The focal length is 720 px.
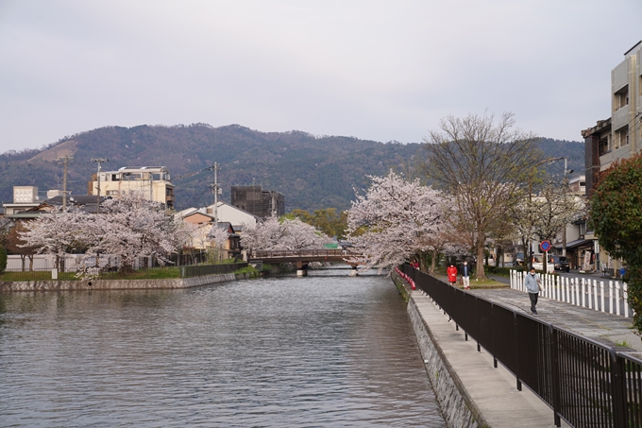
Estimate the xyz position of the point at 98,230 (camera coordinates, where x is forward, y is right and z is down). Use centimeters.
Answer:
(6688, -2073, 150)

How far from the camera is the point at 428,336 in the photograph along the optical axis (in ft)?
68.5

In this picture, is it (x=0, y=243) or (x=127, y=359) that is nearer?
(x=127, y=359)

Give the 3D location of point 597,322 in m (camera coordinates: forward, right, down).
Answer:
(21.30, 8.20, 3.22)

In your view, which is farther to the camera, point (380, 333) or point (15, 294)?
point (15, 294)

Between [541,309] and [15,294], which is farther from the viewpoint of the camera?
[15,294]

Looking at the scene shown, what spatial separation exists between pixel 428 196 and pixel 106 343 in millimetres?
35076

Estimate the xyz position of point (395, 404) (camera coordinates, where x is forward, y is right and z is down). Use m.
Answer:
(14.97, 1.55, 3.98)

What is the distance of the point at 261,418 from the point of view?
13953 millimetres

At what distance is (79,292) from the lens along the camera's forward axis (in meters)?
60.9

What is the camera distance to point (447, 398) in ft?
45.1

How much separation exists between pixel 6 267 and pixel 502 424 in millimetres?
70782

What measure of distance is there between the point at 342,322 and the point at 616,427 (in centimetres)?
2639

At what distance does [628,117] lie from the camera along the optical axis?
5316cm

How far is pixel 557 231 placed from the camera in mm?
75875

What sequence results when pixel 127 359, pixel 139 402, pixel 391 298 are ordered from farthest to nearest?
pixel 391 298 → pixel 127 359 → pixel 139 402

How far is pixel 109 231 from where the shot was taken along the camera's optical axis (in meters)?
65.8

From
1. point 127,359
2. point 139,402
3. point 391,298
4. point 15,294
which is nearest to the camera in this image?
point 139,402

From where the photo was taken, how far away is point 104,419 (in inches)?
546

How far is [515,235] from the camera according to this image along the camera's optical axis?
6956 cm

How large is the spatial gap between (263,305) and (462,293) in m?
26.6

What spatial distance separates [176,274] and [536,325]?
6294 centimetres

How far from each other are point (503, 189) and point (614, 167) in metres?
36.3
